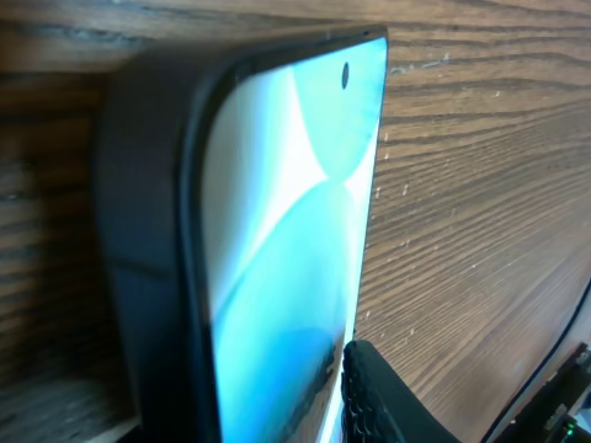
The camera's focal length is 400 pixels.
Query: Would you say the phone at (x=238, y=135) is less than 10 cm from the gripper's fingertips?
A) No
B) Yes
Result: B
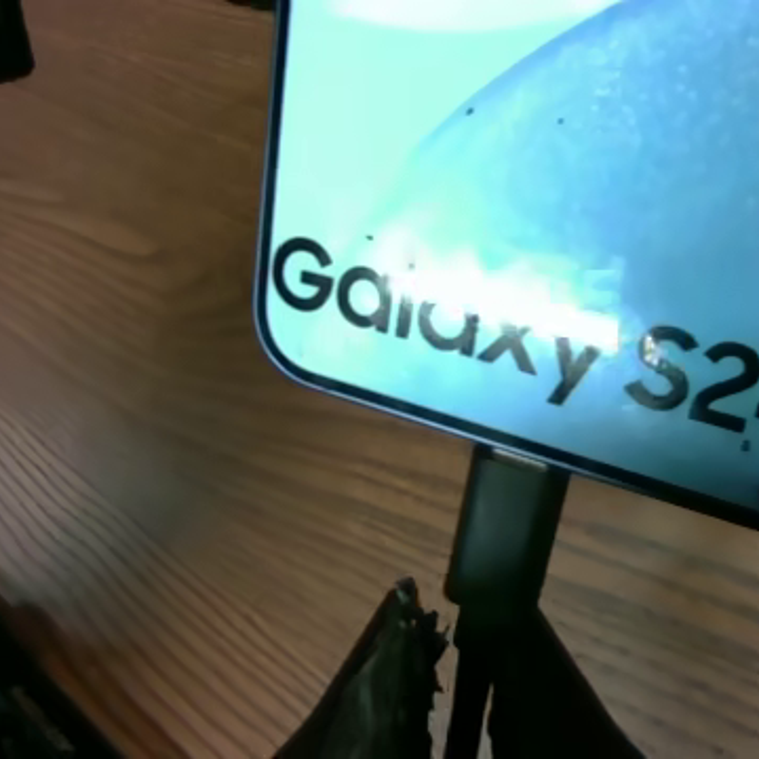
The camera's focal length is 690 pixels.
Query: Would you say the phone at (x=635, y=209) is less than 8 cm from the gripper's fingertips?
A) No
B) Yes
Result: B
